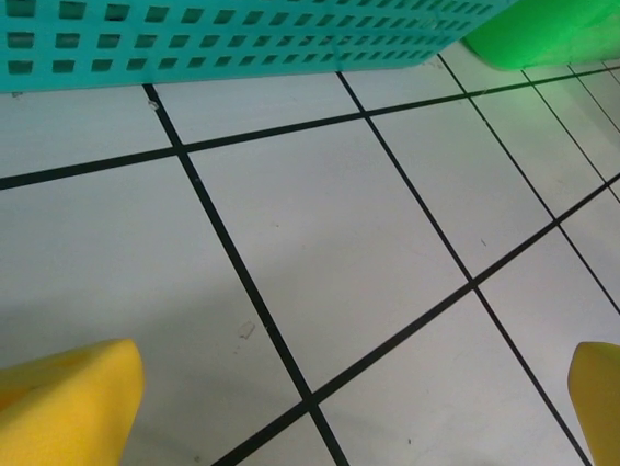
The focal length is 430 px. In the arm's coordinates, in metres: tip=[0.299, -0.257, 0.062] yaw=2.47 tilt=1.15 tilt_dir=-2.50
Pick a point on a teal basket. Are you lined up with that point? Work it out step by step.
Teal basket: at (101, 11)
Going straight down, the gripper lands at: (264, 405)
Error right in the picture ≈ -0.075 m
Error up in the picture ≈ 0.080 m
Picture right, in the arm's axes = (cos(yaw), sin(yaw)) = (cos(2.47), sin(2.47)) = (-0.783, 0.622)
Picture up, in the arm's axes = (-sin(yaw), cos(yaw)) = (-0.622, -0.783)
Move = error right × picture right + error up × picture up = -0.075 × (-0.783, 0.622) + 0.080 × (-0.622, -0.783) = (0.009, -0.109) m
New position = tip + move = (0.299, -0.257) + (0.009, -0.109) = (0.308, -0.366) m
Distance to move = √(0.009² + (-0.109)²) = 0.109 m
Lined up (within 0.02 m)? 0.109 ≥ 0.02, so no
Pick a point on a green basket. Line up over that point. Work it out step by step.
Green basket: at (583, 16)
Going straight down, the gripper lands at: (264, 405)
Error right in the picture ≈ 0.149 m
Error up in the picture ≈ 0.223 m
Picture right, in the arm's axes = (cos(yaw), sin(yaw)) = (cos(2.47), sin(2.47)) = (-0.783, 0.622)
Picture up, in the arm's axes = (-sin(yaw), cos(yaw)) = (-0.622, -0.783)
Move = error right × picture right + error up × picture up = 0.149 × (-0.783, 0.622) + 0.223 × (-0.622, -0.783) = (-0.255, -0.082) m
New position = tip + move = (0.299, -0.257) + (-0.255, -0.082) = (0.044, -0.339) m
Distance to move = √((-0.255)² + (-0.082)²) = 0.268 m
Already lined up (within 0.02 m)? 0.268 ≥ 0.02, so no
